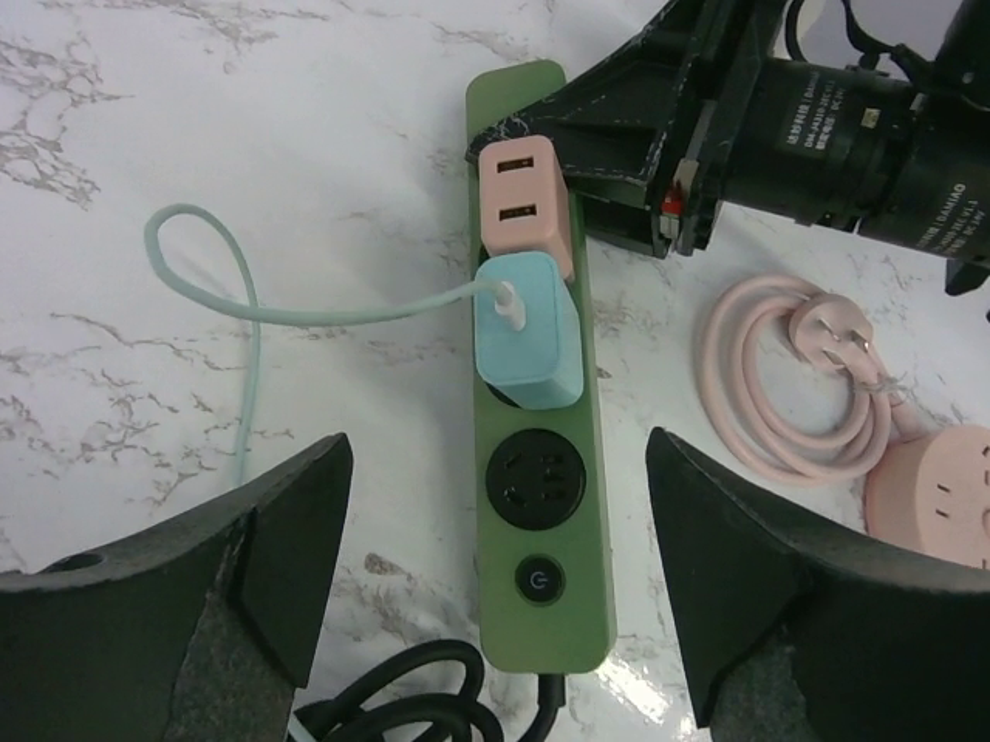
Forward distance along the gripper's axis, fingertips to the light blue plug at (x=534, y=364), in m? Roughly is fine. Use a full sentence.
Projected onto the approach axis, the distance from the fingertips to the light blue plug at (x=534, y=364) comes to 0.04 m.
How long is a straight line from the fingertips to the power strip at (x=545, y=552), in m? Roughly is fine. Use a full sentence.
The distance separating the power strip at (x=545, y=552) from the fingertips is 0.08 m.
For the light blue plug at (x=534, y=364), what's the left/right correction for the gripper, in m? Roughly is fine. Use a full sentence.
Lining my fingers up with the light blue plug at (x=534, y=364) takes a sideways move of 0.01 m to the right.
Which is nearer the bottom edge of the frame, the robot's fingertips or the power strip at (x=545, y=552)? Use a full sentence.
The power strip at (x=545, y=552) is closer to the bottom edge than the robot's fingertips.
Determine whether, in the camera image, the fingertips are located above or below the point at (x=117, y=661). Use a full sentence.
In the camera image, the fingertips are above the point at (x=117, y=661).
